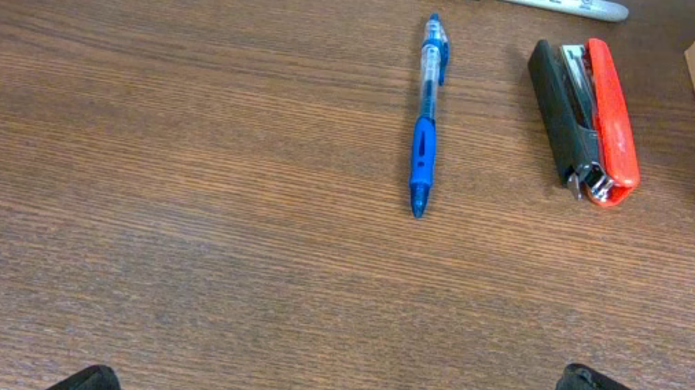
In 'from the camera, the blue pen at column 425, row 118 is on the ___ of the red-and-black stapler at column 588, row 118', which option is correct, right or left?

Left

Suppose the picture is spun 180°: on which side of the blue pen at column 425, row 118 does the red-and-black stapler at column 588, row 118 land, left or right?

Left

